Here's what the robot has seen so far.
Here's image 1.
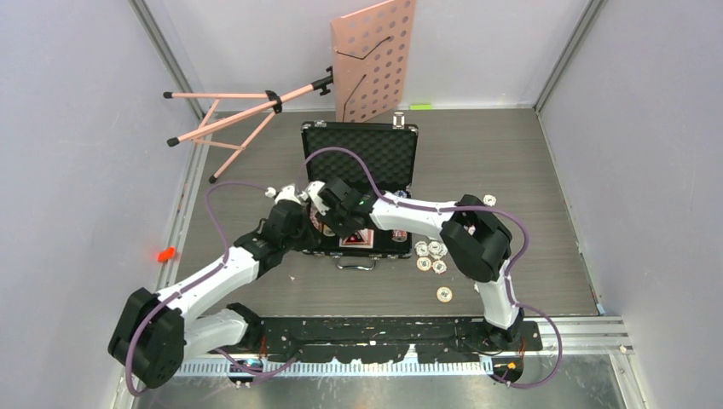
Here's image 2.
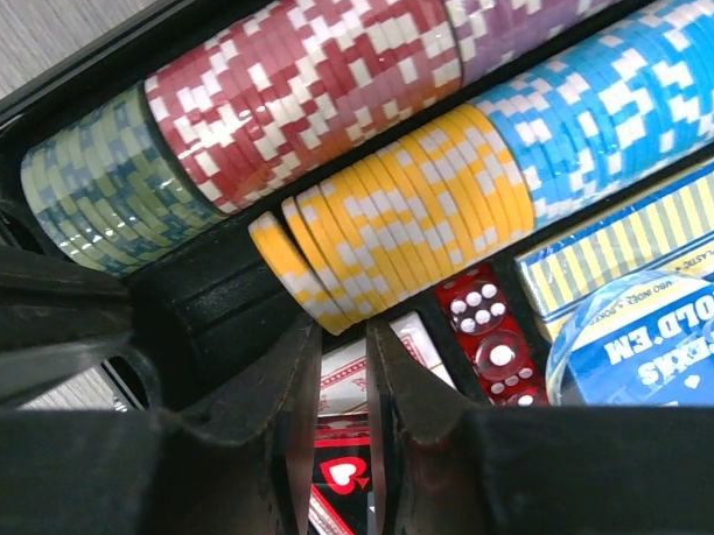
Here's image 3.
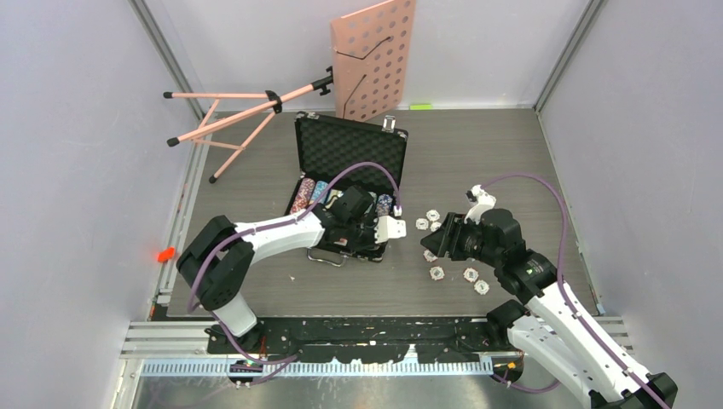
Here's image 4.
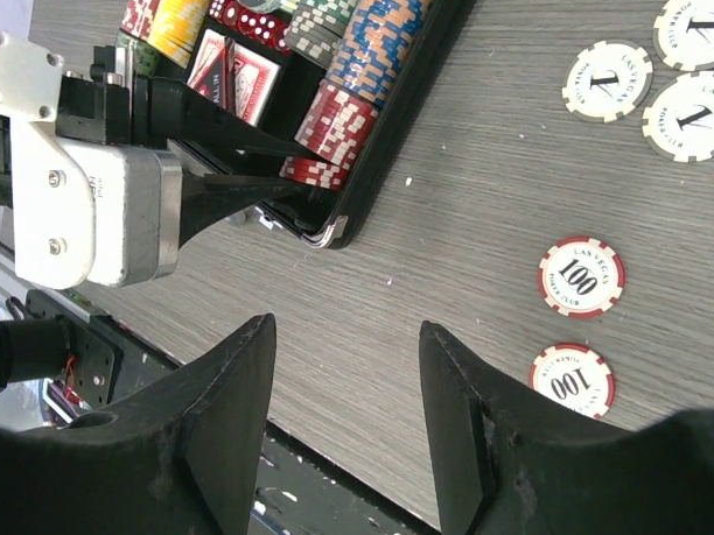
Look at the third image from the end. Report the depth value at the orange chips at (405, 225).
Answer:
4.8 inches
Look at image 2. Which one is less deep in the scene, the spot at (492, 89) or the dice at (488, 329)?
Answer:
The spot at (492, 89)
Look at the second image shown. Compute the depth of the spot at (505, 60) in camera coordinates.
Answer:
4.9 inches
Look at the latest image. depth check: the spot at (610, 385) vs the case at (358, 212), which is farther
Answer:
The case at (358, 212)
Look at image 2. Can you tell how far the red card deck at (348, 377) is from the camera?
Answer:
6.1 inches
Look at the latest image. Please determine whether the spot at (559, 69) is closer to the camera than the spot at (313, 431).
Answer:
Yes
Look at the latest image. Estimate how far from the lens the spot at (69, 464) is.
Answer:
1.8 inches
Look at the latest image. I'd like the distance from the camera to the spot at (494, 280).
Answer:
10.8 inches
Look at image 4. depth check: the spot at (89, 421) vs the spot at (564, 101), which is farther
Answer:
The spot at (564, 101)
